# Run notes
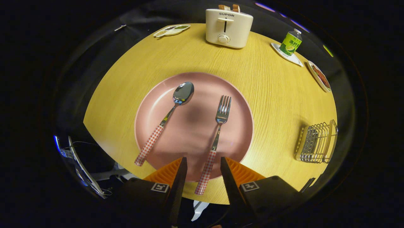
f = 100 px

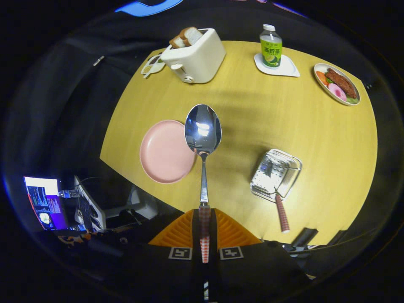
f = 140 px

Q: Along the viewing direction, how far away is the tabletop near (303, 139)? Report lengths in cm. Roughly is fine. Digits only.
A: 28
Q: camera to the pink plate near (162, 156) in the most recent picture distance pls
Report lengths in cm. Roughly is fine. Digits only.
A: 43
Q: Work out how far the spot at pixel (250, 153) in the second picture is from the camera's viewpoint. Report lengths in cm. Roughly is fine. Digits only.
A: 33
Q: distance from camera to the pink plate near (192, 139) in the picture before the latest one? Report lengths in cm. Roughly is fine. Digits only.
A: 17
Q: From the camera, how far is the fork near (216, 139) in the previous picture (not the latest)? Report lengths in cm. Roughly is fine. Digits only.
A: 16
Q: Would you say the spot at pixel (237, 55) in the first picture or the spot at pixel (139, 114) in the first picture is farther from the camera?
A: spot at pixel (237, 55) in the first picture
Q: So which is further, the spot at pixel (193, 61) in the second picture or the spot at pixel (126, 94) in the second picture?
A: spot at pixel (126, 94) in the second picture
